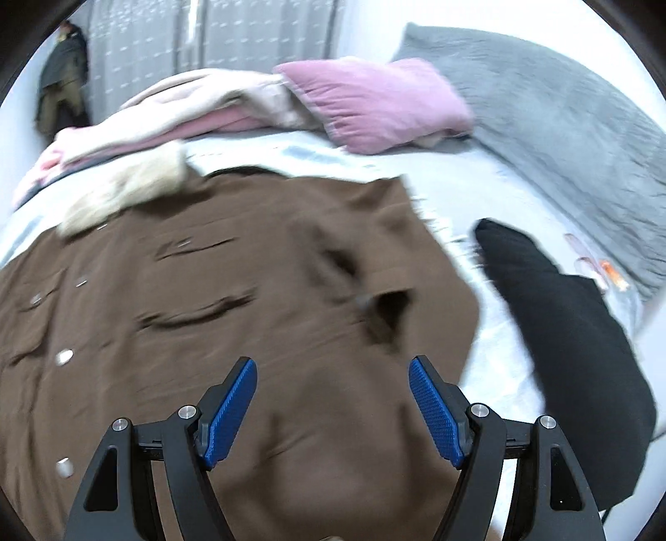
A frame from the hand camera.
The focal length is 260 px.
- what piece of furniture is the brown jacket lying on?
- the bed
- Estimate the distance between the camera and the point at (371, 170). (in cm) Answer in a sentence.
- Its depth is about 47.5 cm.
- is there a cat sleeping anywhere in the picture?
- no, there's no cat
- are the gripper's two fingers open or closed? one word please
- open
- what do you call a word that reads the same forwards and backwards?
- a palindrome
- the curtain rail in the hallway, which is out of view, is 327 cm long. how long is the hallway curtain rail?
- the hallway curtain rail is 327 cm long.
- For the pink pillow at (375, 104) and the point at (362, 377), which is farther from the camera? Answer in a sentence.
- My answer is the pink pillow at (375, 104).
